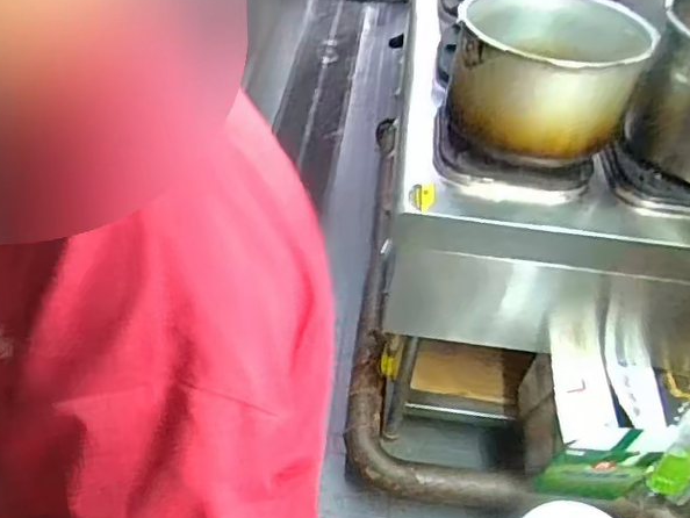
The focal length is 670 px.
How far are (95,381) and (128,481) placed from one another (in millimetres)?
56

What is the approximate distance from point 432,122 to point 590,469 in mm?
826

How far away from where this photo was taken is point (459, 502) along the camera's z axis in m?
1.596

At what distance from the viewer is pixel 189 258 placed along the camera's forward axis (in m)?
0.323

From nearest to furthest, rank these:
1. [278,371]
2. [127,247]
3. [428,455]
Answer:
1. [127,247]
2. [278,371]
3. [428,455]

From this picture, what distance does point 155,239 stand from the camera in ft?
1.043

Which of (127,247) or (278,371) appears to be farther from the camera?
(278,371)

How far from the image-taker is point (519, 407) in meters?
1.719

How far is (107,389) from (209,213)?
101 mm

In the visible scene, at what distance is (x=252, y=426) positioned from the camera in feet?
1.112

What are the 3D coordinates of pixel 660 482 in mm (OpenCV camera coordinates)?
(713, 516, 1530)

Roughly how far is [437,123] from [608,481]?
0.851 meters

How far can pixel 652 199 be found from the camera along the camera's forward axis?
1386mm

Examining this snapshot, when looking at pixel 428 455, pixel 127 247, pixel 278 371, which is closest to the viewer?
pixel 127 247

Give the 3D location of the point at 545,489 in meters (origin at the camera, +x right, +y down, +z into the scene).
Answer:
(0.453, 0.531, 1.510)

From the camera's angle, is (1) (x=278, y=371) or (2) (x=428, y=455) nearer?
(1) (x=278, y=371)

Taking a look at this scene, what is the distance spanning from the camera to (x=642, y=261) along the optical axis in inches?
59.77

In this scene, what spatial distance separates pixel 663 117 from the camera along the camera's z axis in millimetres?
1380

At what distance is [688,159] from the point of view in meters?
1.398

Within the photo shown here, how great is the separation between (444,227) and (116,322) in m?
1.758

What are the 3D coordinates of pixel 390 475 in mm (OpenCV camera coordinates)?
(110, 536, 1605)

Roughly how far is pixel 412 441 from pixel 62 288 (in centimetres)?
155.8
